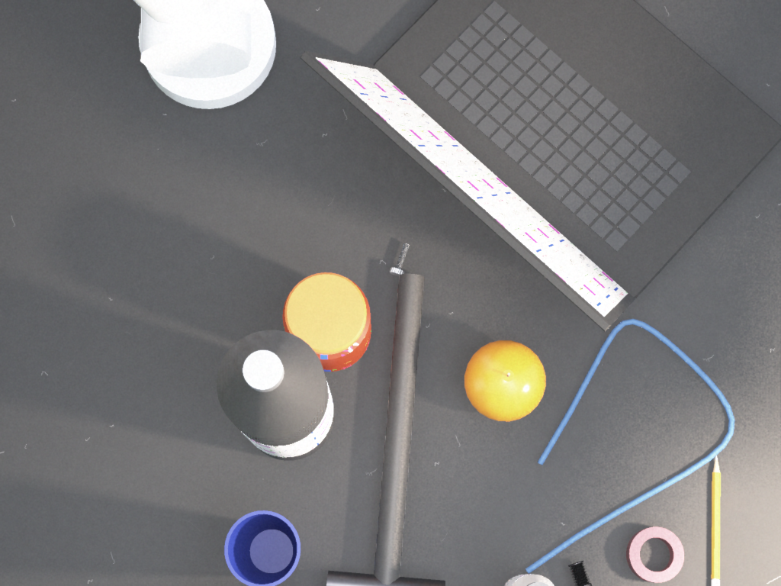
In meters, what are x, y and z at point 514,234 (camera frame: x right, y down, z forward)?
(0.105, -0.050, 1.230)

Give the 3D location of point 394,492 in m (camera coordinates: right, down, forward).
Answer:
(0.004, 0.188, 1.361)

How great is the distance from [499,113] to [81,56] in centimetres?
42.8

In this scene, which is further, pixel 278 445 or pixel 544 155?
pixel 544 155

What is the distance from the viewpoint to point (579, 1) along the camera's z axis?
4.825 ft

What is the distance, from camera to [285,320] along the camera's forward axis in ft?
4.306

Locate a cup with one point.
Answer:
(262, 548)

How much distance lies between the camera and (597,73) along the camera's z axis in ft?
4.777

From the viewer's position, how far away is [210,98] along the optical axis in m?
1.428

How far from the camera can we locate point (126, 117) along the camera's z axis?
1.458 metres

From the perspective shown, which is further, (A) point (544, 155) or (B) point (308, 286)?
(A) point (544, 155)

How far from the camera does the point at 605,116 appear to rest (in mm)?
1446

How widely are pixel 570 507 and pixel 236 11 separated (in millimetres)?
562

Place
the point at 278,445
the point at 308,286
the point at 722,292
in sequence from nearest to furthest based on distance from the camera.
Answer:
the point at 278,445, the point at 308,286, the point at 722,292

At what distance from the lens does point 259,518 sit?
1300 mm

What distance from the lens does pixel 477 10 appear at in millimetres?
1469

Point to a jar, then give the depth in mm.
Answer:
[329,319], 1311 mm

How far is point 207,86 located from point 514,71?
30.7 centimetres

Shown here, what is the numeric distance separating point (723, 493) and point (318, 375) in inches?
17.93
